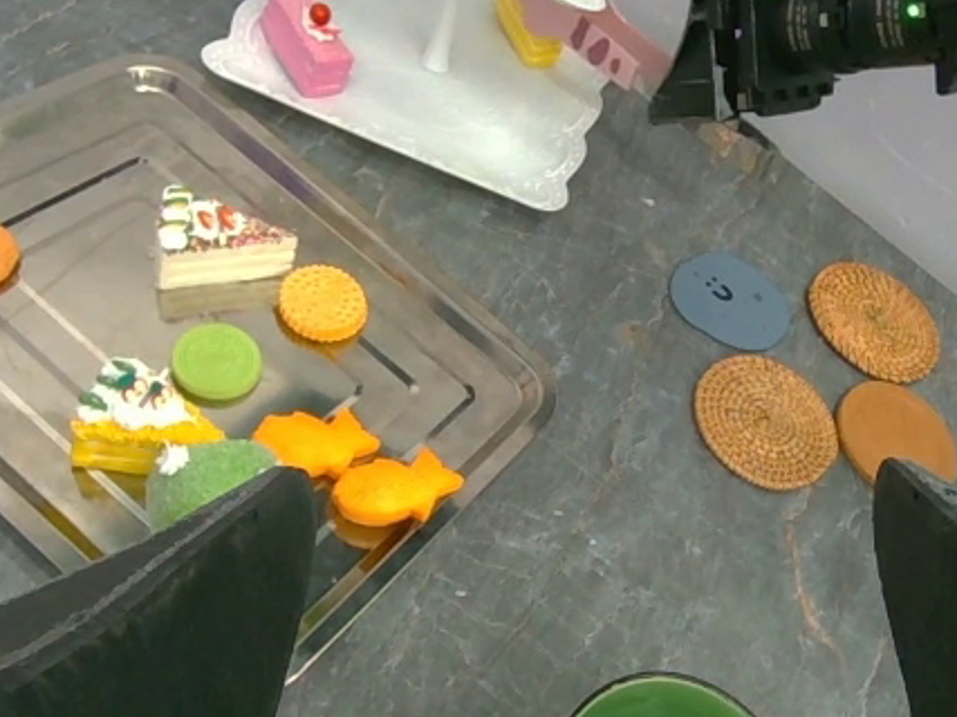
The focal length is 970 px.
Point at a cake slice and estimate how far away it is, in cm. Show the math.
Location: (220, 245)
Opposite edges: (158, 237), (296, 237)
Size in the image = 296 - 158 = 138 px
Real size: about 7.0 cm
Depth = focal length * real size / size in the image = 970 * 7.0 / 138 = 49.2 cm
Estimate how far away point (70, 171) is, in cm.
54.1
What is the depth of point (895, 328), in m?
0.710
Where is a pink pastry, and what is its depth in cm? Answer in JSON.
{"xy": [305, 43], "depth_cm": 61.0}
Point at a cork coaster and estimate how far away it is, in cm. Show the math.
Location: (763, 413)
Opposite edges: (711, 369), (818, 476)
Size in the image = sqrt((818 - 711)^2 + (476 - 369)^2) = 151 px
Real size: about 9.5 cm
Depth = focal length * real size / size in the image = 970 * 9.5 / 151 = 61.0 cm
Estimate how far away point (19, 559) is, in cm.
42.0
